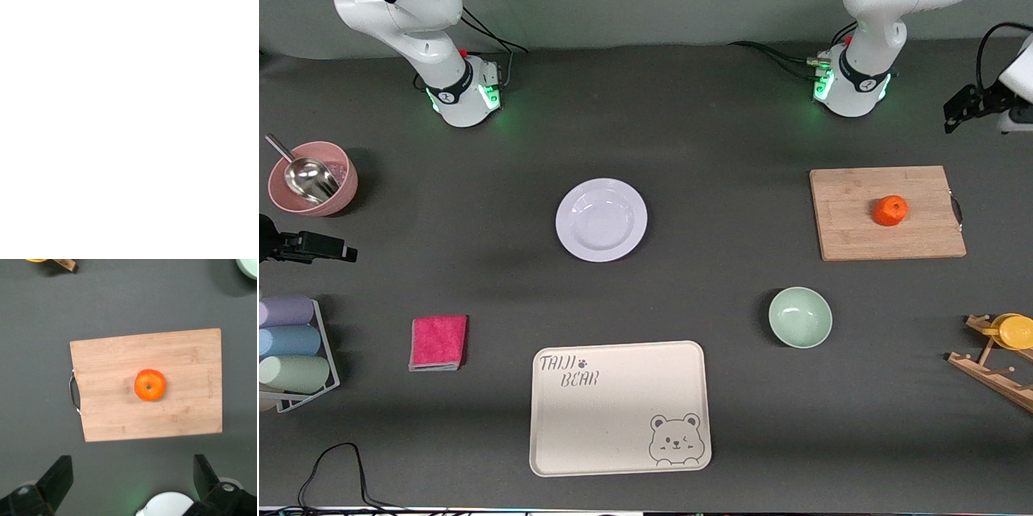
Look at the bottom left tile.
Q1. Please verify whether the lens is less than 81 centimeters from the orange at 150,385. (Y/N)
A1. Y

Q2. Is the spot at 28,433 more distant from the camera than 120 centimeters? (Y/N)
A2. N

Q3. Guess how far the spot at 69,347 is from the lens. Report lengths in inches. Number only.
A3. 19.1

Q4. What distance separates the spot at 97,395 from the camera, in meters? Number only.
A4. 0.486

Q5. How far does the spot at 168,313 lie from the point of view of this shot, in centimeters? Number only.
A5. 44.8

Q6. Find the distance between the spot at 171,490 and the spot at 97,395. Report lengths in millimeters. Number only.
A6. 309

